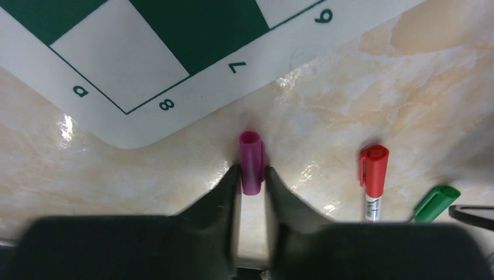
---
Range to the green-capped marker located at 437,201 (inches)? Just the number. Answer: 7.1
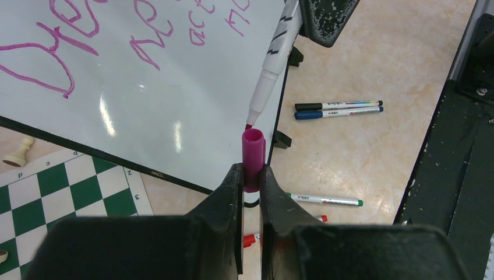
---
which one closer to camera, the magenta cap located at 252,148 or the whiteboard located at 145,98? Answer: magenta cap
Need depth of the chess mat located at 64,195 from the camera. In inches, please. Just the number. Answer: 13.3
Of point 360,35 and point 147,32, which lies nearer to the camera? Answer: point 147,32
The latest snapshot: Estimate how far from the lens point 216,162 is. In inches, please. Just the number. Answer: 11.0
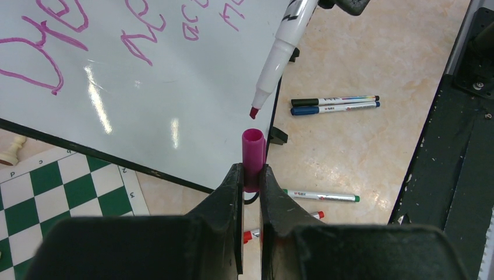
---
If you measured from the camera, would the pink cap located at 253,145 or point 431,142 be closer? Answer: pink cap located at 253,145
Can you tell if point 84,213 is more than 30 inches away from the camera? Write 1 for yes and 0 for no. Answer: 0
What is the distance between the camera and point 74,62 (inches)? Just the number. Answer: 7.4
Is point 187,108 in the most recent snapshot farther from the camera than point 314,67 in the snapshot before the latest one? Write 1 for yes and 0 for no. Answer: 0
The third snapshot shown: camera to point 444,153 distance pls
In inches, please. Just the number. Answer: 14.8
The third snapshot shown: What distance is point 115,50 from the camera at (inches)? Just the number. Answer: 8.3
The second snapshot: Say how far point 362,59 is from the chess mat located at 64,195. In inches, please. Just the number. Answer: 20.1
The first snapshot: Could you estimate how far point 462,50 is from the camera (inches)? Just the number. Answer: 4.3
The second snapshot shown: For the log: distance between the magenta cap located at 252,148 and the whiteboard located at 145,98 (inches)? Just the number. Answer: 5.7
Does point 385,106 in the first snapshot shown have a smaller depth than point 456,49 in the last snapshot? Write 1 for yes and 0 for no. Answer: 1
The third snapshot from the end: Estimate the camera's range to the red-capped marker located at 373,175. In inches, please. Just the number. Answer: 5.8
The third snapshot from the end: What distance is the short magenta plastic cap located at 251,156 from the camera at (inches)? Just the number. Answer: 5.1
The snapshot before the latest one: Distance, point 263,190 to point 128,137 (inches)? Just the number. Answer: 6.0
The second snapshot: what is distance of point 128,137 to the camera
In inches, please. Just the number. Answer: 8.3
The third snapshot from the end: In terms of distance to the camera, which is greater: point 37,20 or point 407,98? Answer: point 407,98
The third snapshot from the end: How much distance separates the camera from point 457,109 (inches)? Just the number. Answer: 5.2
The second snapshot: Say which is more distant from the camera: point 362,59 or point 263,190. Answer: point 362,59
